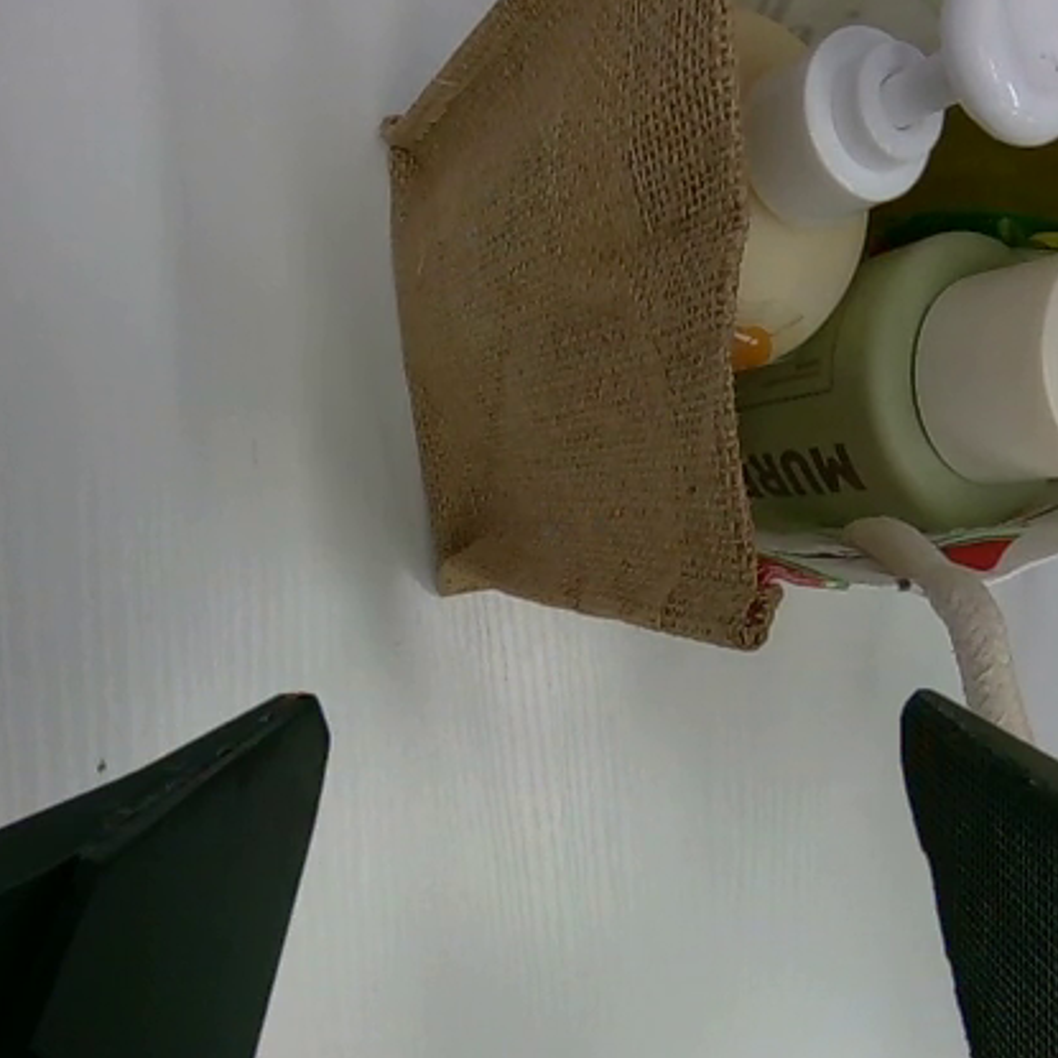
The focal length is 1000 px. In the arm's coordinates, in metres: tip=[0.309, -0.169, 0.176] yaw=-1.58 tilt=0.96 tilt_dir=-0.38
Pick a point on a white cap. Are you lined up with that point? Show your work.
White cap: at (1046, 370)
Spot straight below the gripper: (351, 656)
Gap right in the image ≈ 0.098 m
Gap up in the image ≈ 0.063 m
Image right, in the arm's axes = (cos(yaw), sin(yaw)) = (cos(-1.58), sin(-1.58)) = (-0.009, -1.000)
Image up, in the arm's axes = (-sin(yaw), cos(yaw)) = (1.000, -0.009)
Move = gap right × image right + gap up × image up = 0.098 × (-0.009, -1.000) + 0.063 × (1.000, -0.009) = (0.062, -0.099) m
New position = tip + move = (0.309, -0.169) + (0.062, -0.099) = (0.371, -0.268) m
Length of the move = √(0.062² + (-0.099)²) = 0.117 m
Lined up (within 0.02 m)? 0.117 ≥ 0.02, so no
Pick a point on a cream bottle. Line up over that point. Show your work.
Cream bottle: at (977, 373)
Spot straight below the gripper: (351, 656)
Gap right in the image ≈ 0.095 m
Gap up in the image ≈ 0.065 m
Image right, in the arm's axes = (cos(yaw), sin(yaw)) = (cos(-1.58), sin(-1.58)) = (-0.009, -1.000)
Image up, in the arm's axes = (-sin(yaw), cos(yaw)) = (1.000, -0.009)
Move = gap right × image right + gap up × image up = 0.095 × (-0.009, -1.000) + 0.065 × (1.000, -0.009) = (0.064, -0.096) m
New position = tip + move = (0.309, -0.169) + (0.064, -0.096) = (0.373, -0.265) m
Length of the move = √(0.064² + (-0.096)²) = 0.115 m
Already lined up (within 0.02 m)? 0.115 ≥ 0.02, so no
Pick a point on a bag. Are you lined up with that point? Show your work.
Bag: at (569, 225)
Spot straight below the gripper: (351, 656)
Gap right in the image ≈ 0.019 m
Gap up in the image ≈ 0.094 m
Image right, in the arm's axes = (cos(yaw), sin(yaw)) = (cos(-1.58), sin(-1.58)) = (-0.009, -1.000)
Image up, in the arm's axes = (-sin(yaw), cos(yaw)) = (1.000, -0.009)
Move = gap right × image right + gap up × image up = 0.019 × (-0.009, -1.000) + 0.094 × (1.000, -0.009) = (0.094, -0.020) m
New position = tip + move = (0.309, -0.169) + (0.094, -0.020) = (0.403, -0.189) m
Length of the move = √(0.094² + (-0.020)²) = 0.096 m
Lined up (within 0.02 m)? 0.096 ≥ 0.02, so no
